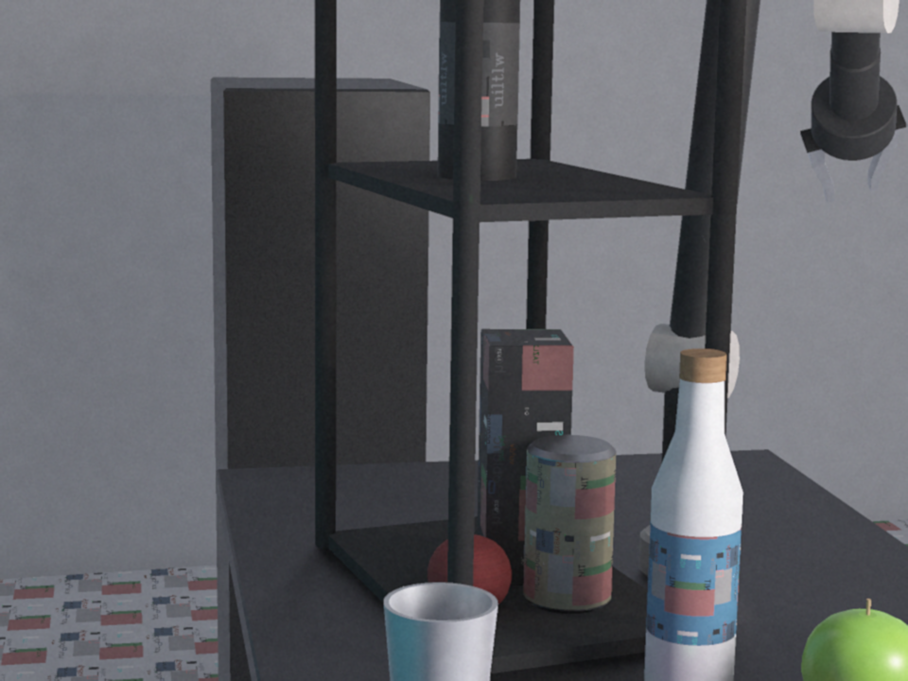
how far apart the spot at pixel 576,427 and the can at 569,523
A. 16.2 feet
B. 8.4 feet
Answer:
B
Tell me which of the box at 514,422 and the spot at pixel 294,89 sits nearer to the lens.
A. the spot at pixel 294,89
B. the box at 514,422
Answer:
B
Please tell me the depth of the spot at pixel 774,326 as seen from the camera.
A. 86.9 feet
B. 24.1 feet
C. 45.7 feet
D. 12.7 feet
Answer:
D
